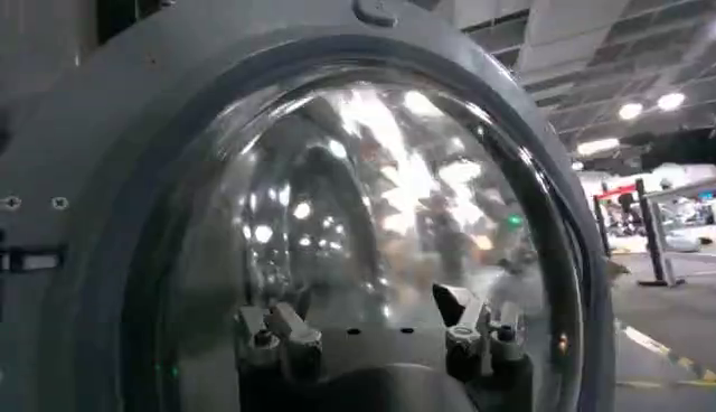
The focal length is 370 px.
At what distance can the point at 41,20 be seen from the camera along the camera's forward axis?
26.0cm

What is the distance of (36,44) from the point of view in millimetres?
256

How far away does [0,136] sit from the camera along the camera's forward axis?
0.735 feet

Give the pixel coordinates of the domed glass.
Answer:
(369, 190)

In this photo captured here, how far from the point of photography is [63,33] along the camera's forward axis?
0.275 metres
